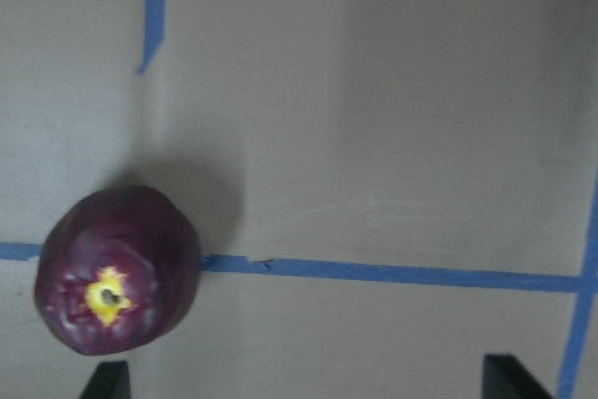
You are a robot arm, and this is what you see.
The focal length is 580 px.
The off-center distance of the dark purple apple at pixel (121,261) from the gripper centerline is 7.0 centimeters left.
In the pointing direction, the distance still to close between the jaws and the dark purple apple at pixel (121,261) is 8.4 centimeters.
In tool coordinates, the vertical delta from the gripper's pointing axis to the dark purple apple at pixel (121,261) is 0.6 centimeters up.
